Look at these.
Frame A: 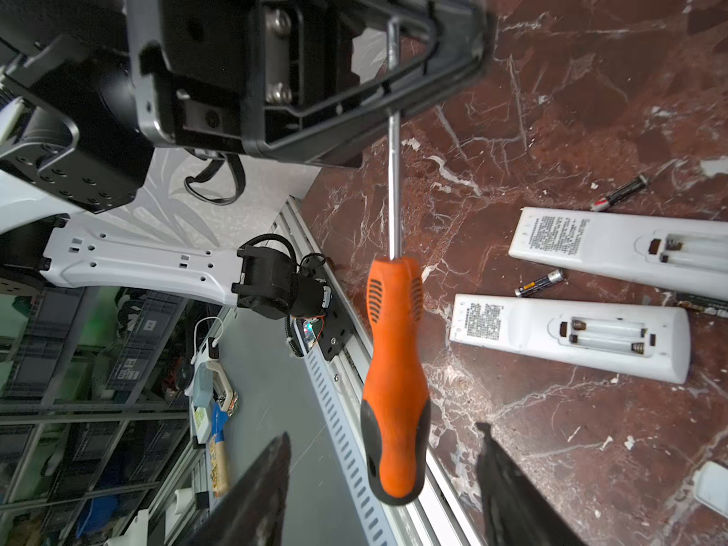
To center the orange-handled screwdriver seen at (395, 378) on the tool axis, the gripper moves 0.8 centimeters right and 0.2 centimeters up.
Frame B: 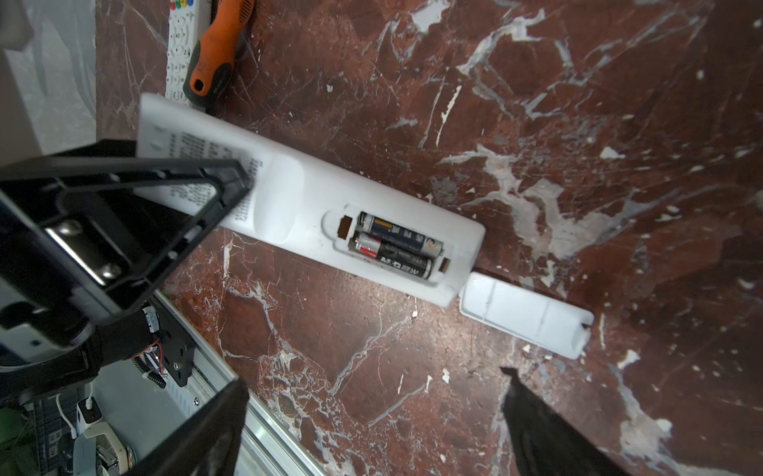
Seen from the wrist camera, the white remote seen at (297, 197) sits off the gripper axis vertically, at 4.4 centimeters up.
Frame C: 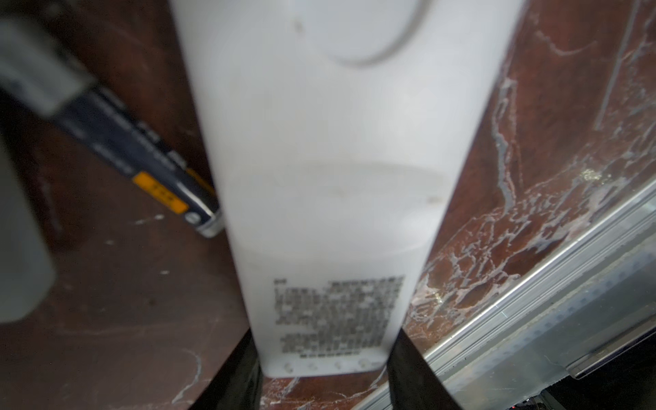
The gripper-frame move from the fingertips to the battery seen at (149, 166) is 3.3 centimeters left, 7.4 centimeters up and 1.8 centimeters back.
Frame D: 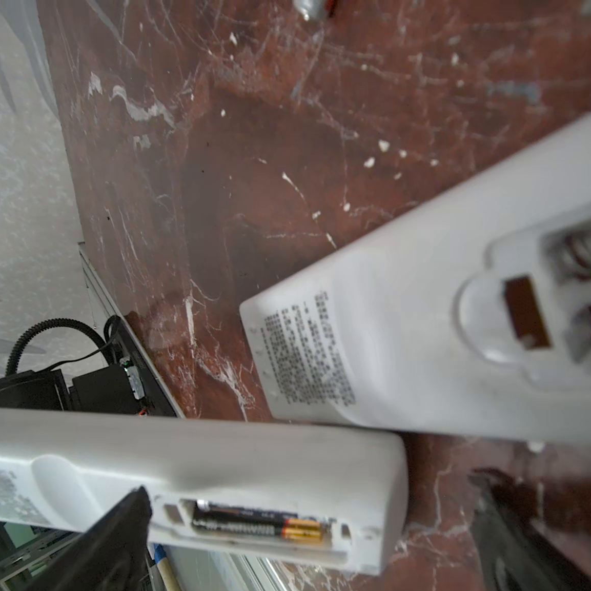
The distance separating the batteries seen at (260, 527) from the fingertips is 2.1 centimeters.
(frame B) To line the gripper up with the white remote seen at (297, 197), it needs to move 3.6 centimeters left.
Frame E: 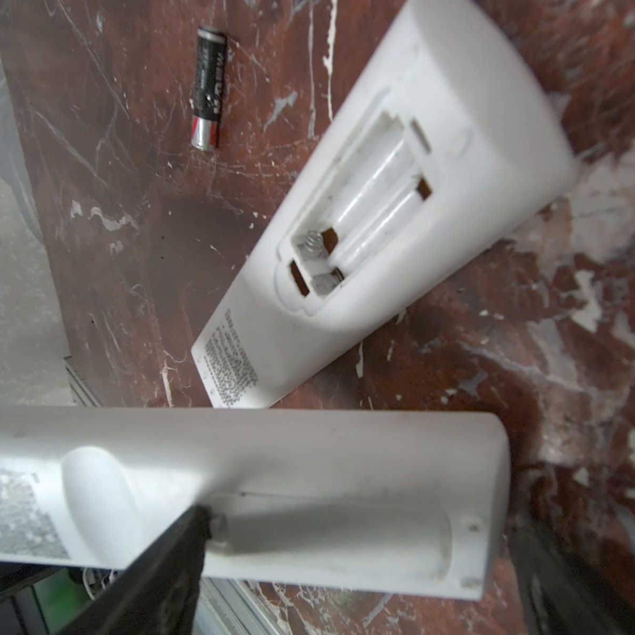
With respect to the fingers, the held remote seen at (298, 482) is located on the left.
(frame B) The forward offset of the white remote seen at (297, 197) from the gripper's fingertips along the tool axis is 6.9 centimeters.
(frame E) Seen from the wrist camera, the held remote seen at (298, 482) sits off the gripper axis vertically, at 1.5 centimeters up.
